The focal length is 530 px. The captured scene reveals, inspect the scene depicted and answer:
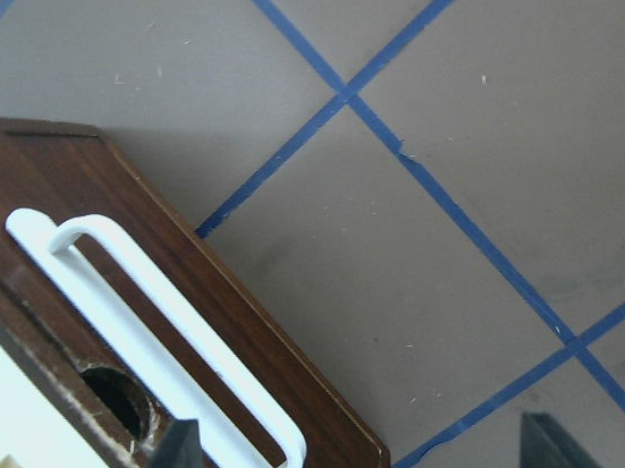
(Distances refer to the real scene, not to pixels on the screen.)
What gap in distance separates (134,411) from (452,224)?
241 millimetres

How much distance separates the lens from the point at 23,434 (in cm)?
19.3

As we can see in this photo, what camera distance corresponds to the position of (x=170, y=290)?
252 millimetres

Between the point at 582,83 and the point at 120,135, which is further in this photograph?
the point at 120,135

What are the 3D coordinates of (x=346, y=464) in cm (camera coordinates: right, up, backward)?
(2.3, -15.3, -34.8)

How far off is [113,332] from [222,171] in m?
0.180

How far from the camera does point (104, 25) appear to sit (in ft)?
1.313

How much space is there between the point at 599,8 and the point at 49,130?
1.195 ft

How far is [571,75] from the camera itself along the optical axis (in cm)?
34.5

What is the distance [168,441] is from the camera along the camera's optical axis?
0.131m

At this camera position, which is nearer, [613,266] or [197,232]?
[613,266]

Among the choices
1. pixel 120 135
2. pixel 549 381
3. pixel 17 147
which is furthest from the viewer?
pixel 120 135

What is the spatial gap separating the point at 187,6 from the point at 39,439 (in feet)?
1.013

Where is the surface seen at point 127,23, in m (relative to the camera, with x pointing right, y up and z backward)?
(-0.139, 0.158, -0.397)

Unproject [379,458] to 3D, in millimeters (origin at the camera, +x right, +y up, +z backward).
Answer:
(50, -166, -389)

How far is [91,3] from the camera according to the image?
1.312 feet

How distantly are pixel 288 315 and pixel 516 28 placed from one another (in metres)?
0.259

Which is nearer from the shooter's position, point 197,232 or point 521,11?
point 521,11

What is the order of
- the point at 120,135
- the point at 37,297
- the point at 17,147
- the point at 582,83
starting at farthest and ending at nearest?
the point at 120,135 > the point at 582,83 > the point at 17,147 > the point at 37,297

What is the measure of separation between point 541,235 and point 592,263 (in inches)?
1.55

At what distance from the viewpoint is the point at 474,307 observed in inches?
15.02

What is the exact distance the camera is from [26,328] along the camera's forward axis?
21.7 centimetres

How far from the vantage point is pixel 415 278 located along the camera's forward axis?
0.386 m
